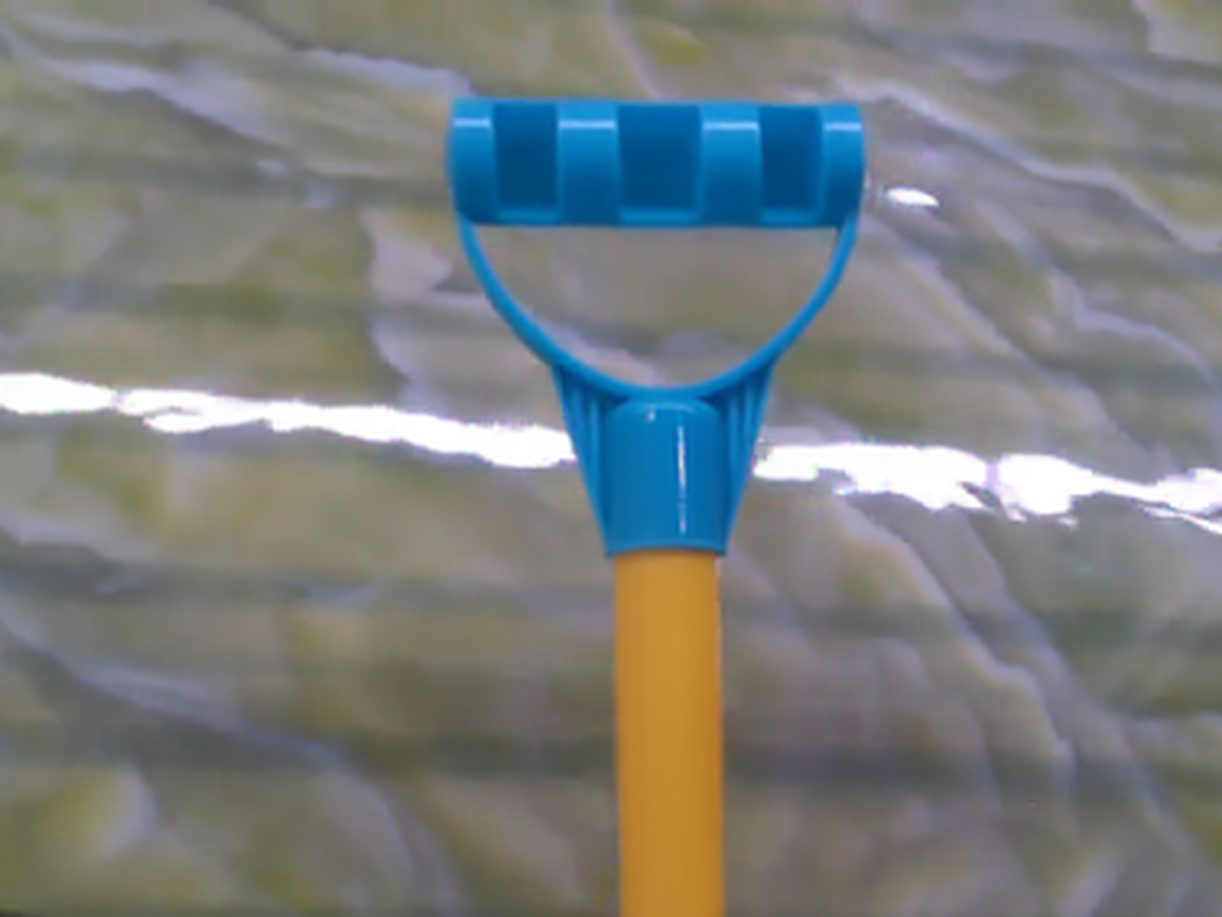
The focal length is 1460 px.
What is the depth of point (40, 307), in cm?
36.6
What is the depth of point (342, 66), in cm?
41.7
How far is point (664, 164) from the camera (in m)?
0.168
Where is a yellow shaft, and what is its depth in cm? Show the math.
Pixel: (671, 704)
Edge pixels: (618, 792), (722, 790)
Span in pixels = sqrt((722 - 618)^2 + (792 - 790)^2) = 104 px
Real span ≈ 1.1 cm
Distance from the camera = focal length * real span / span in pixels = 1460 * 1.1 / 104 = 15.4 cm
